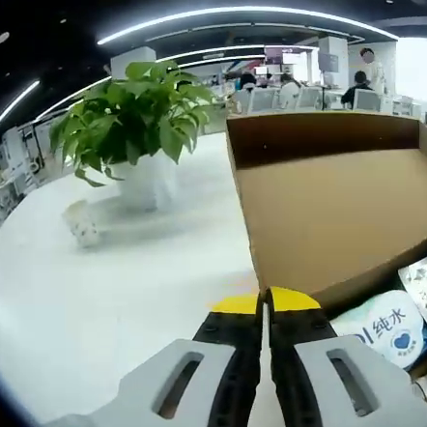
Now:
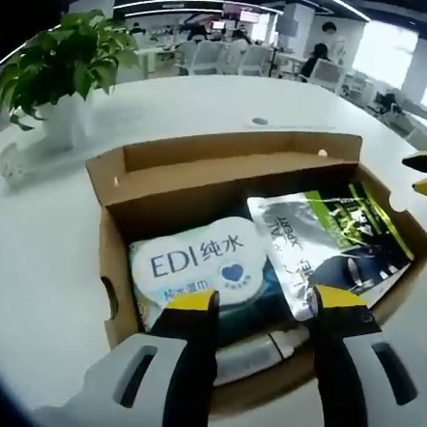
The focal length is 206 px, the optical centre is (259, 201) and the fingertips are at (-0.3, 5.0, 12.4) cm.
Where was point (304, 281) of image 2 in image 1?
out of view
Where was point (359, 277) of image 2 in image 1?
out of view
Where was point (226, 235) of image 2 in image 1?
[390, 309]
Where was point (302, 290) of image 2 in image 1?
out of view
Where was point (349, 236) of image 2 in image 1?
out of view
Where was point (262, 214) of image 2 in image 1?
[411, 283]
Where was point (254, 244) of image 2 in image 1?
[413, 312]
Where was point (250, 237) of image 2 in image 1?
[409, 306]
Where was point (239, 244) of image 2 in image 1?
[402, 316]
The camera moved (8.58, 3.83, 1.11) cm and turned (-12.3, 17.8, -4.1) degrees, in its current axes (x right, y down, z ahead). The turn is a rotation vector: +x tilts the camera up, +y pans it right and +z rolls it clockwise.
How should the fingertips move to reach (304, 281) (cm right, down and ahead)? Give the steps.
Same point in image 1: out of view, so can't triangulate
Depth by eye ≈ 14.2 cm
Right of the camera ≈ 3.3 cm
Down from the camera ≈ 6.0 cm
From the fingertips = (right, down, depth) - fingertips = (3.3, 6.0, 14.2) - (-0.3, 5.0, 12.4) = (3.6, 1.0, 1.8) cm
Is that point where the fingertips would close? no
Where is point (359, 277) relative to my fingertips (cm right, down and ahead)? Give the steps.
Same point in image 1: out of view, so can't triangulate
Depth by eye ≈ 15.1 cm
Right of the camera ≈ 8.5 cm
Down from the camera ≈ 6.5 cm
From the fingertips = (right, down, depth) - fingertips = (8.5, 6.5, 15.1) - (-0.3, 5.0, 12.4) = (8.8, 1.5, 2.7) cm
Is that point where the fingertips would close? no
